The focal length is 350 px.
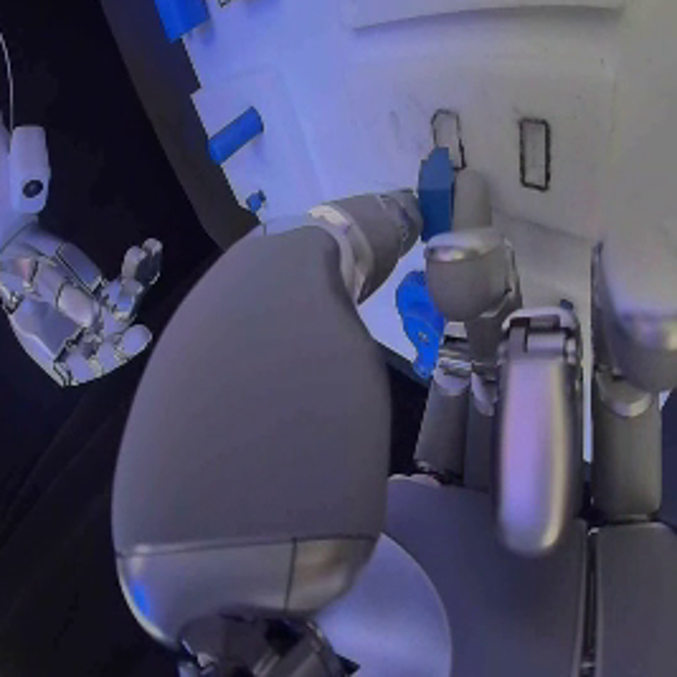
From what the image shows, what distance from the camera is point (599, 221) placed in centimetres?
10.2

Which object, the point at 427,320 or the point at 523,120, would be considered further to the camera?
the point at 427,320

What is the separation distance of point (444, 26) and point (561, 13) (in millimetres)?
44

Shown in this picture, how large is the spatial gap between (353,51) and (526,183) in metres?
0.092

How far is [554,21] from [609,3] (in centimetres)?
2.0

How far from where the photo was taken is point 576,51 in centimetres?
7.4

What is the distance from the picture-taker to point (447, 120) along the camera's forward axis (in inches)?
4.87

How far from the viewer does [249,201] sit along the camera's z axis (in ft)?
0.957

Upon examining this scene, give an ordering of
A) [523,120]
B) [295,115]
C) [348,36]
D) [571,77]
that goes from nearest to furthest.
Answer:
1. [571,77]
2. [523,120]
3. [348,36]
4. [295,115]

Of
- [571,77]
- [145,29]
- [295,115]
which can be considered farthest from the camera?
[145,29]

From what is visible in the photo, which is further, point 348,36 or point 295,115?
point 295,115

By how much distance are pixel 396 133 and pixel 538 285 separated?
3.64 inches

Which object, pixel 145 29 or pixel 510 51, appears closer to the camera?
pixel 510 51

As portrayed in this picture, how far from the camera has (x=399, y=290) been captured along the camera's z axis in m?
0.231

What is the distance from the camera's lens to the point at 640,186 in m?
0.084

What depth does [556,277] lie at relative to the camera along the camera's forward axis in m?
0.141

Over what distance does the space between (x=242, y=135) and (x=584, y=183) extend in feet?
0.660

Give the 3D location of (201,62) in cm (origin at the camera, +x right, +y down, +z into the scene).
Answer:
(-12.1, -17.5, 24.1)

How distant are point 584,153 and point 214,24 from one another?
23.9 centimetres

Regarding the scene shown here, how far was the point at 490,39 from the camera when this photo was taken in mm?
92

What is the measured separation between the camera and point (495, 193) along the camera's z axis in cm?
13.0

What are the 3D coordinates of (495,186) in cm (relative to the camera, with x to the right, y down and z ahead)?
(6.4, -5.0, 12.7)

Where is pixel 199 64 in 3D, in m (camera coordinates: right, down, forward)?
(-0.125, -0.176, 0.245)
